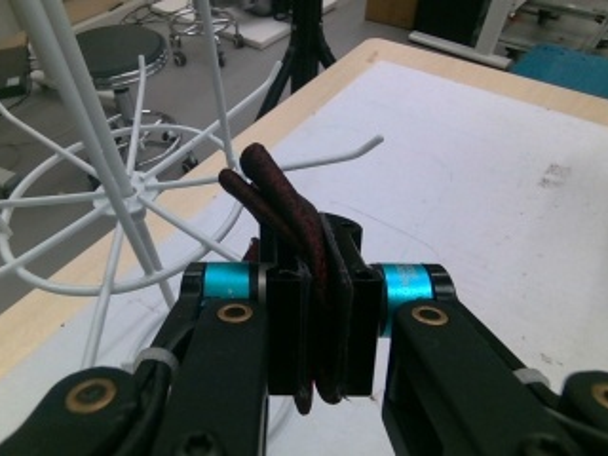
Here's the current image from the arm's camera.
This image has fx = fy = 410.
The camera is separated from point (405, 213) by 45.0 centimeters.
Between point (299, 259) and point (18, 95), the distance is 206.7 centimeters.
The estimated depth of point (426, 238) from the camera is 42.7 centimeters.
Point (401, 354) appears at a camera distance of 7.3 centimeters.
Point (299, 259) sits 9.3 centimeters from the camera.
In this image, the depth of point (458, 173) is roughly 49.5 centimeters.
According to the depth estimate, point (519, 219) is 45.1 centimeters from the camera.
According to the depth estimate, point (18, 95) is 165.4 centimeters from the camera.
